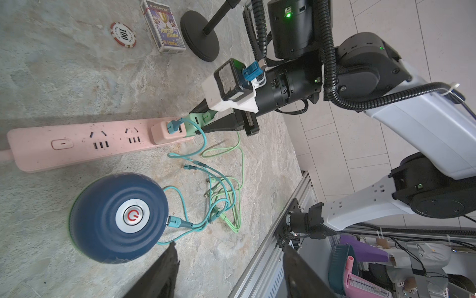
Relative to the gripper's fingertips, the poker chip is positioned 18.9cm to the left, 13.5cm up and 28.8cm forward.
